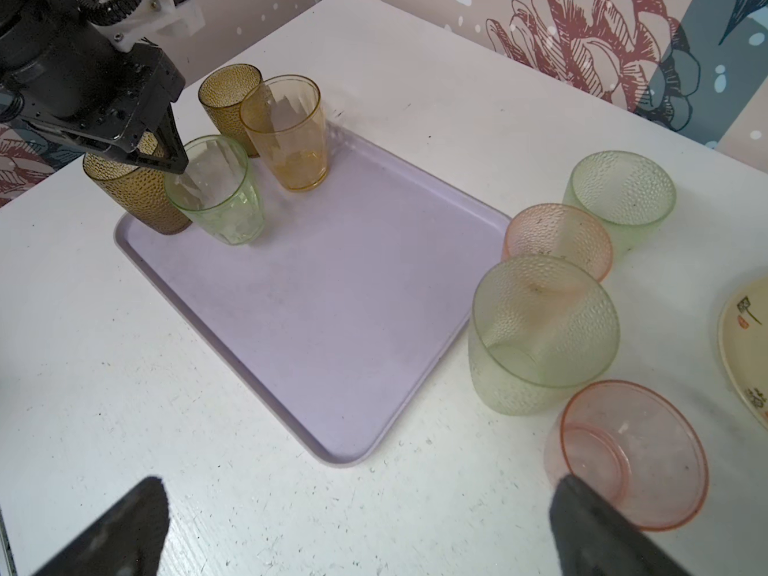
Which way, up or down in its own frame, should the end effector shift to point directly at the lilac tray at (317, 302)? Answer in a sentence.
Move the gripper down.
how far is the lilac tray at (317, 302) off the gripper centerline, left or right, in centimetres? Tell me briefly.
For the lilac tray: 4 centimetres to the left.
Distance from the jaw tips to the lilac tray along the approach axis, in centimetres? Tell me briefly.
26 centimetres or so.
